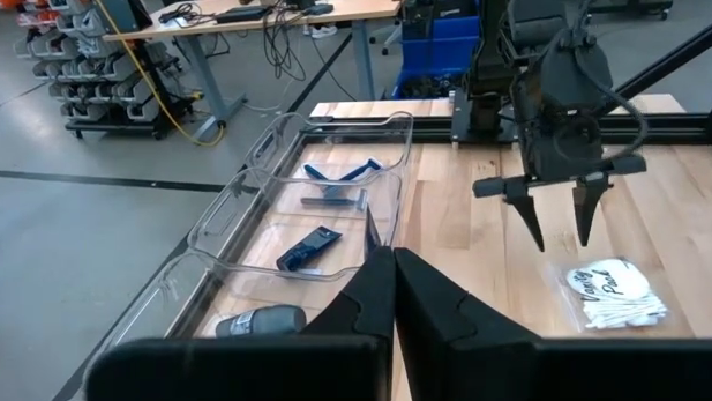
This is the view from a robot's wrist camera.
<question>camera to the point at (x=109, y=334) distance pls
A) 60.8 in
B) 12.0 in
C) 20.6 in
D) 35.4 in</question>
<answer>A</answer>
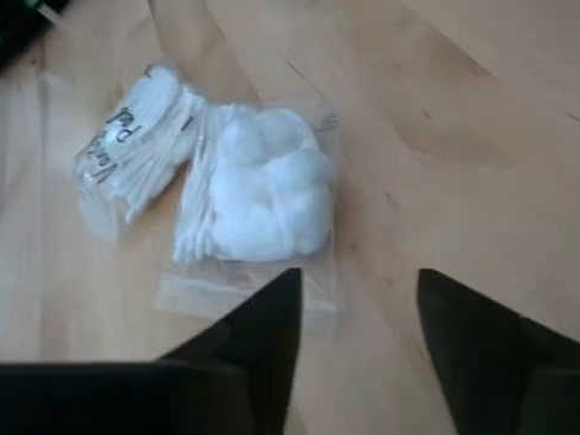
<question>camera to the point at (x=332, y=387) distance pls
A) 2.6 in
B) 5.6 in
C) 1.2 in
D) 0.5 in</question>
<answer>B</answer>
